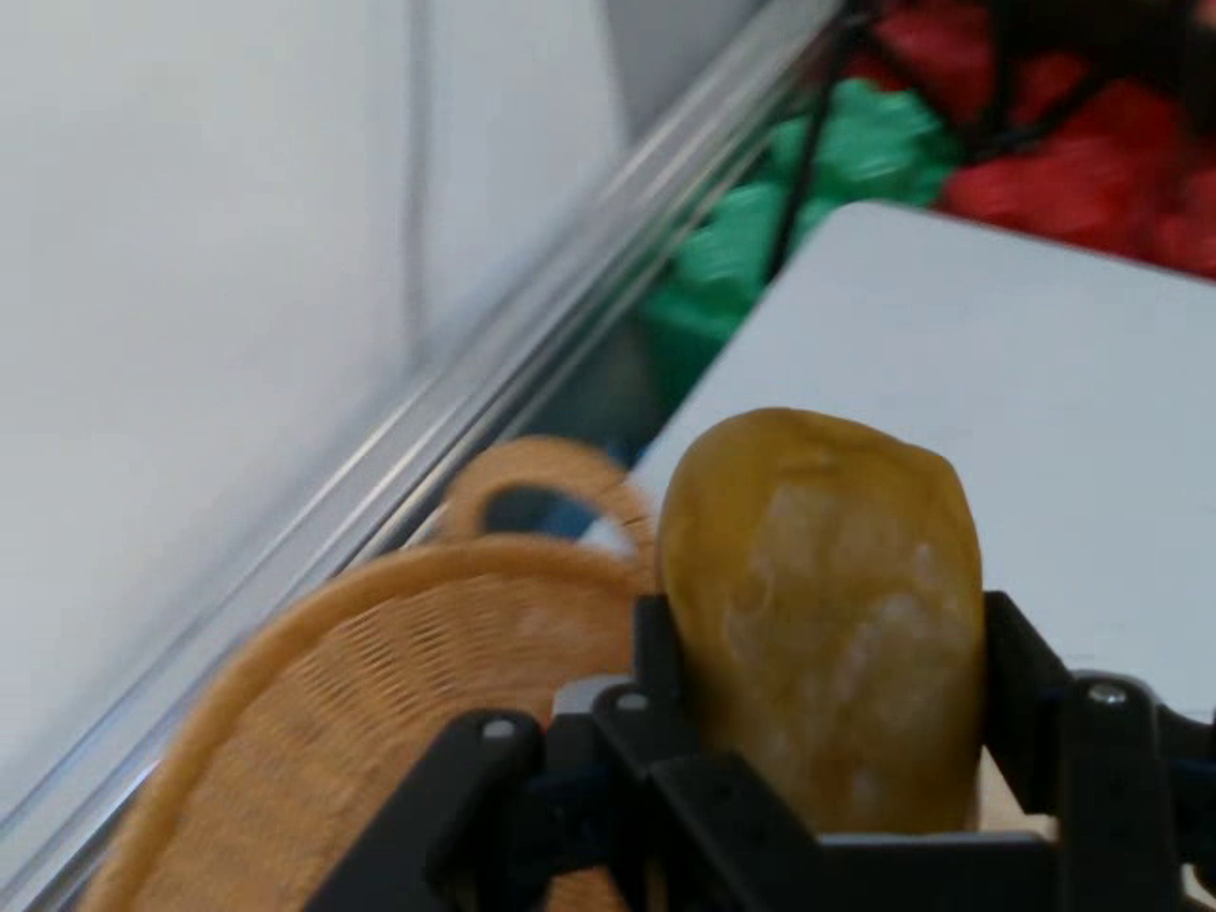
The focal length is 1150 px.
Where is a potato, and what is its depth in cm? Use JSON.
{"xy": [823, 601], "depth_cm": 15.5}
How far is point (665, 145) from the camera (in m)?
0.956
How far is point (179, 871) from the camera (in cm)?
50.2
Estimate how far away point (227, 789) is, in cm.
52.6
